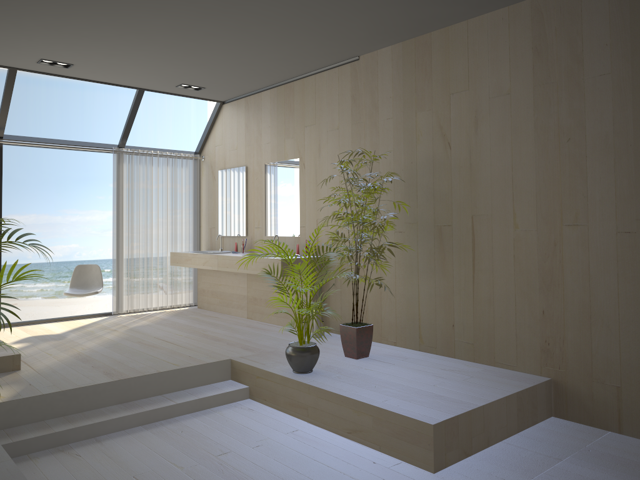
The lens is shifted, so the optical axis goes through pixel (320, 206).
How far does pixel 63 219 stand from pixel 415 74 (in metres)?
13.9

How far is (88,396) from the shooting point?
12.6 ft

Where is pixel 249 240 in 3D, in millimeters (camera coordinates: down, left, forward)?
(413, 866, 6816)

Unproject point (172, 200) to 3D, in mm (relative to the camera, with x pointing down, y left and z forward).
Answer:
(-78, 1977, 7400)

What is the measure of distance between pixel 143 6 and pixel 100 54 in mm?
1354

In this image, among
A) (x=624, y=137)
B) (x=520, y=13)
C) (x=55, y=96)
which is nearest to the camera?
(x=624, y=137)

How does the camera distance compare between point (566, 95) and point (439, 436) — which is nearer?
point (439, 436)

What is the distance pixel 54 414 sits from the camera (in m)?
3.68

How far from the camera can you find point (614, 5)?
3.64 meters

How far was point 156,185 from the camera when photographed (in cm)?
725

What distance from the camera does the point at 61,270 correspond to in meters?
15.9

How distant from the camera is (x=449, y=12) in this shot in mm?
4337

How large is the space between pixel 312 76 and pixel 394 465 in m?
4.07

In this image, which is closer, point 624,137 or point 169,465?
point 169,465

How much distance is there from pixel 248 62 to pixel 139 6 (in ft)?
5.12

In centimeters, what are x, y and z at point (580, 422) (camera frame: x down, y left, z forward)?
(146, -177, 376)

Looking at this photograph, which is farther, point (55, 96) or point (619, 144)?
point (55, 96)

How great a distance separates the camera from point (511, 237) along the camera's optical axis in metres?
4.17

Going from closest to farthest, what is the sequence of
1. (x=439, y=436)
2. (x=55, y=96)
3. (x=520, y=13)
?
(x=439, y=436)
(x=520, y=13)
(x=55, y=96)

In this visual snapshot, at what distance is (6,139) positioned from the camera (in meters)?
6.21

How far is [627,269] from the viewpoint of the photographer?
3.55m

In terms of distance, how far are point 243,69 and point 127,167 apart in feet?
7.23

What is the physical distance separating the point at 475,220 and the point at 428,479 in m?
2.09
